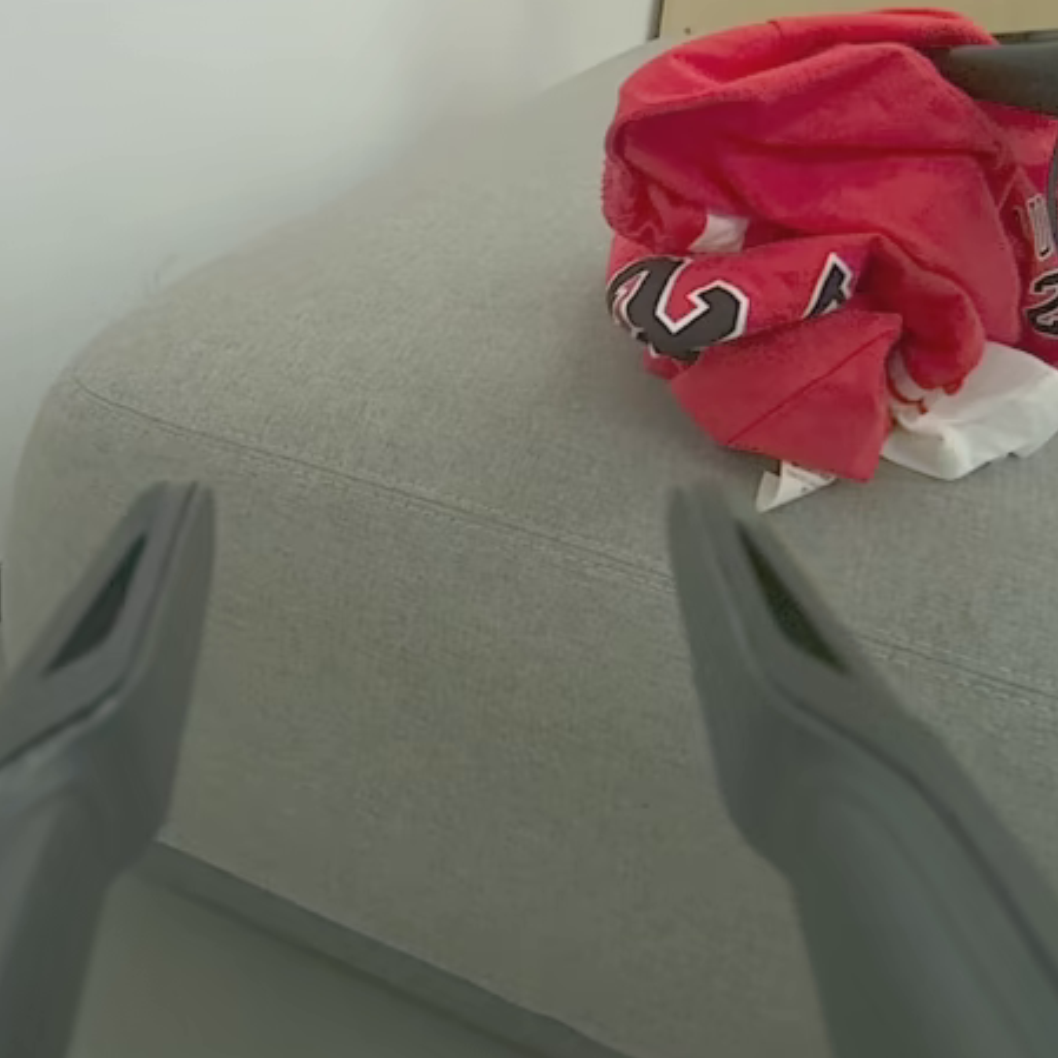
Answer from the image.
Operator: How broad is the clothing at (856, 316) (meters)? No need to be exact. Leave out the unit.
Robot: 0.17
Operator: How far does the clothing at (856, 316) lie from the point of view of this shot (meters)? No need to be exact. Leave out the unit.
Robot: 0.43
